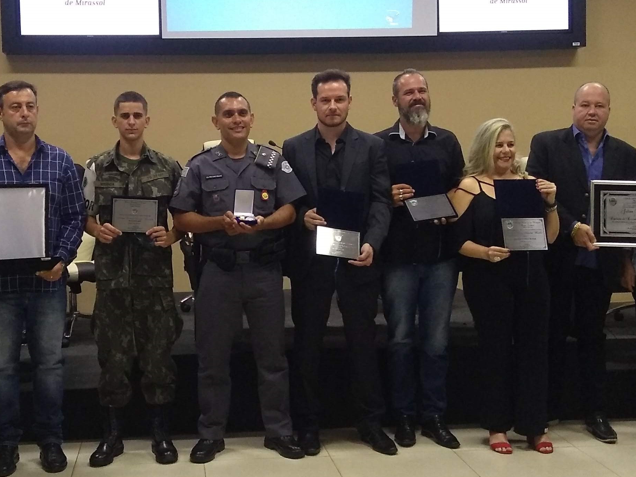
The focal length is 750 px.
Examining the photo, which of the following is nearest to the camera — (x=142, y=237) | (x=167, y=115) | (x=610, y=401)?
(x=142, y=237)

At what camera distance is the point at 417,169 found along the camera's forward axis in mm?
3271

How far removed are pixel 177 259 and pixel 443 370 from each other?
8.70 feet

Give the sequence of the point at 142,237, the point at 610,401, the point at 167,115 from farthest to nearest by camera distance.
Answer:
the point at 167,115, the point at 610,401, the point at 142,237

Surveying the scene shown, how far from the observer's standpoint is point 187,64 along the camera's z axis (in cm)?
528

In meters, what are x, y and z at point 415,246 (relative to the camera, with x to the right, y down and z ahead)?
(0.43, 0.03, 3.36)

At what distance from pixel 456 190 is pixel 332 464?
130 cm

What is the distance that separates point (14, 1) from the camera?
490cm

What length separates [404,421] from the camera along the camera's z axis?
3437mm

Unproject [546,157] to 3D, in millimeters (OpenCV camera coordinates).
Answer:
(1059, -377, 3571)

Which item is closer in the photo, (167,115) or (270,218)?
(270,218)

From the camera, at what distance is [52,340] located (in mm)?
3063

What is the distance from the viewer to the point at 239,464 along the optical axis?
318cm

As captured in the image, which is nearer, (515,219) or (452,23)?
(515,219)

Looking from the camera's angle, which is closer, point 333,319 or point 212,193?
point 212,193

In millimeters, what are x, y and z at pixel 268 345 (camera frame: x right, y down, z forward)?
(-218, 468, 3278)

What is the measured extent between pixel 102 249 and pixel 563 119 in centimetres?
394

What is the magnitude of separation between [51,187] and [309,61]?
9.14 ft

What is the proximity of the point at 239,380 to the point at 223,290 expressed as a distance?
574 mm

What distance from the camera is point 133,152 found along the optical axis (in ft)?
10.4

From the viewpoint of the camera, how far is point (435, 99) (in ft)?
18.4

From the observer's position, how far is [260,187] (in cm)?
319

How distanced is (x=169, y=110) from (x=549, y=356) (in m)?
3.11
